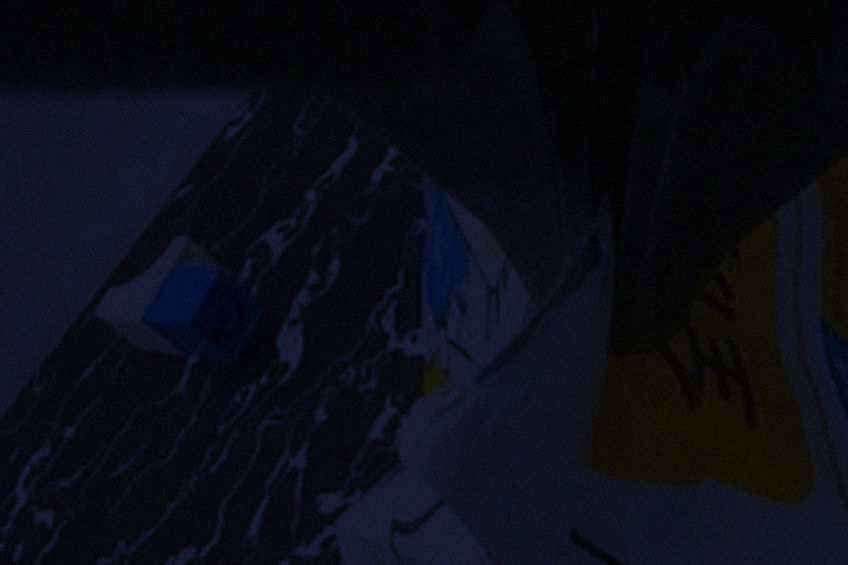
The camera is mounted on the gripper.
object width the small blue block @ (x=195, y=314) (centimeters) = 4.5
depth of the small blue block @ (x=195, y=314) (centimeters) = 59.0
